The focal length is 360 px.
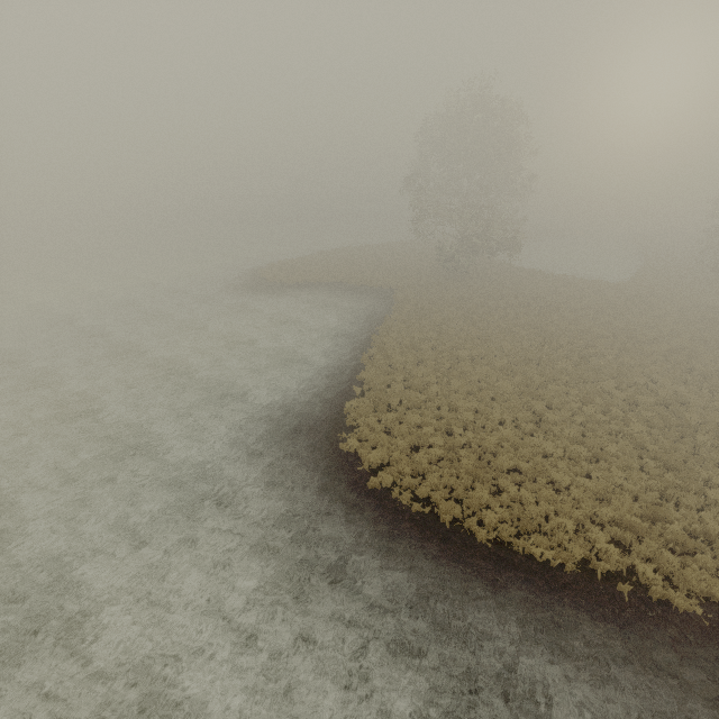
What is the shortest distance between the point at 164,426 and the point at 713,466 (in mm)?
23699

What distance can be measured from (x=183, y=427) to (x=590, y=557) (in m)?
17.0

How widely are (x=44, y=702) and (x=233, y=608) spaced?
4.30m

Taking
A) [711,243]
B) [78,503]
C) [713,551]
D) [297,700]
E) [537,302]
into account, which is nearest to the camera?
[297,700]

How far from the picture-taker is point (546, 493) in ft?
42.1

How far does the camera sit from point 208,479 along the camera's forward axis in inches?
565

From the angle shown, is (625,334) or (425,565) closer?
(425,565)

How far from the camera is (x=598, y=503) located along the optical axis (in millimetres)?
12719

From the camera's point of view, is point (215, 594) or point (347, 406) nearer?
point (215, 594)

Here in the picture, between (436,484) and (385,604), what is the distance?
463 centimetres

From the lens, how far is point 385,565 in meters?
11.1

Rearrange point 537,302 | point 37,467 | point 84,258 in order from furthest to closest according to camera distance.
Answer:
point 84,258, point 537,302, point 37,467

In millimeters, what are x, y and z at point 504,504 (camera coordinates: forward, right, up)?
(12875, 5210, -5210)

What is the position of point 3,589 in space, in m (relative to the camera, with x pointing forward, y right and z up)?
(10.69, -10.57, -6.83)

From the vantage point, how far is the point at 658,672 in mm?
8734

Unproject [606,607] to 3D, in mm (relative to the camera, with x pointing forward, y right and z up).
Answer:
(10008, 6865, -6896)

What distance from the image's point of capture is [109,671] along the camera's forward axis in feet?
29.3

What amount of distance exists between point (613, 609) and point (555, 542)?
2069mm

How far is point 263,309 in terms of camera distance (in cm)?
3209

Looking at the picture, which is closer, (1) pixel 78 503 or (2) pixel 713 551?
(2) pixel 713 551

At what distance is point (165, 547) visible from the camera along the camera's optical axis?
11789 mm
